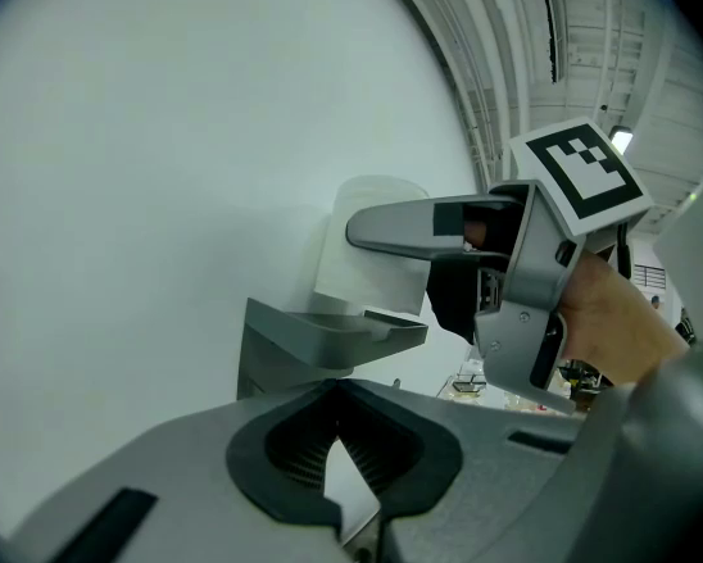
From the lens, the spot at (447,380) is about 110.6 centimeters away.
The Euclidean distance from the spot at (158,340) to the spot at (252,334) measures 7.1 centimeters.
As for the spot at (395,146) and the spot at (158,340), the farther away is the spot at (395,146).
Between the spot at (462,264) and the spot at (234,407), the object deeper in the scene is the spot at (462,264).
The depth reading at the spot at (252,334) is 14.2 centimeters.
